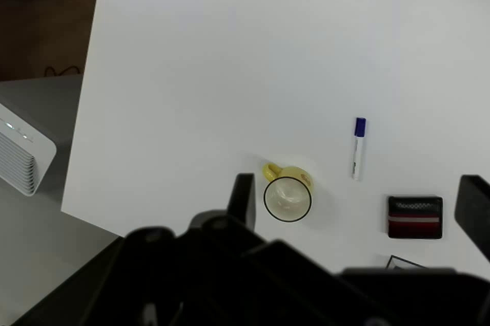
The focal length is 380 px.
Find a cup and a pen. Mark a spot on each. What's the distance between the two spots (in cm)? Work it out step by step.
Cup: at (288, 191), depth ≈ 79.6 cm
Pen: at (359, 130), depth ≈ 76.0 cm
Gap across the image ≈ 19.1 cm
Depth gap = 79.6 - 76.0 = 3.6 cm
Straight-line distance = sqrt(gap across the image^2 + depth gap^2) = sqrt(19.1^2 + 3.6^2) = 19.4 cm
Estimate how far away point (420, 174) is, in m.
0.770
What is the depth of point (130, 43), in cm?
80.8
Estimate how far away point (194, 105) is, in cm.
81.9
